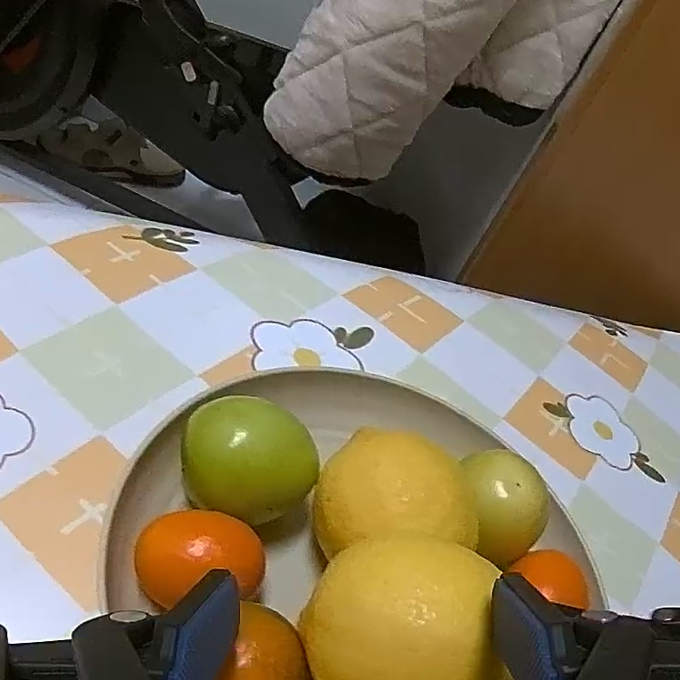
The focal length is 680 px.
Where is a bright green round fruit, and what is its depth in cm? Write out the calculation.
Location: (248, 460)
Edges: (183, 436), (314, 482)
Span in pixels = sqrt((314 - 183)^2 + (482 - 436)^2) = 139 px
True span: about 4.7 cm
Depth = focal length * true span / span in pixels = 680 * 4.7 / 139 = 23.0 cm
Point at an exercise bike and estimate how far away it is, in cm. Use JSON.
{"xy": [22, 26], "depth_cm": 83.0}
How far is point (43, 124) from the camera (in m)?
0.97
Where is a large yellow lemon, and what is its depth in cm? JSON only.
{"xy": [394, 627], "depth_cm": 15.6}
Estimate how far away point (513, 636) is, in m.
0.13
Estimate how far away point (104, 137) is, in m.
1.12
